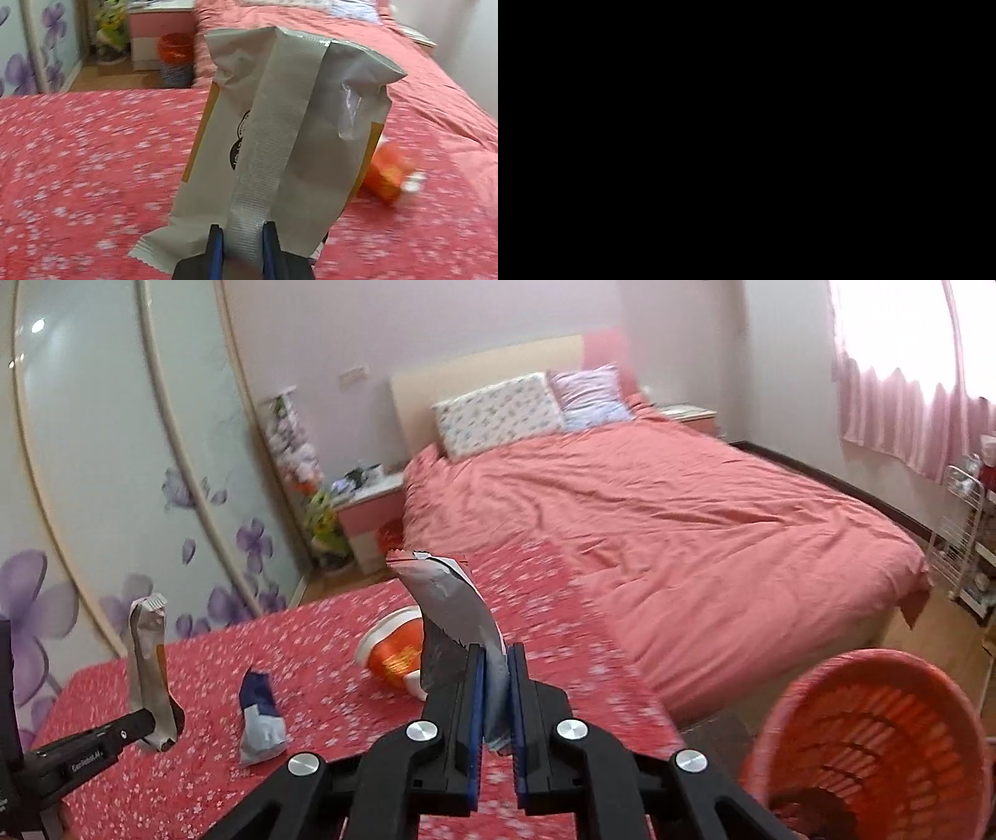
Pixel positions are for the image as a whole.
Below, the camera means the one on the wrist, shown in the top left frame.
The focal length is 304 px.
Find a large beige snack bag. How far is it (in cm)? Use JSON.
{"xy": [285, 136], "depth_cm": 10.8}
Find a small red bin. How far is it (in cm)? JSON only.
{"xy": [174, 55], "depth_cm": 164.3}
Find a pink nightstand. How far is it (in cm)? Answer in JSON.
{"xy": [160, 33], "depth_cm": 173.0}
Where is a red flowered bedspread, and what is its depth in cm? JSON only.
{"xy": [0, 210], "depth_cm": 23.2}
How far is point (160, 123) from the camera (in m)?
0.36
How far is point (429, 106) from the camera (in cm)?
108.7
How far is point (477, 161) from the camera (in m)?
0.83
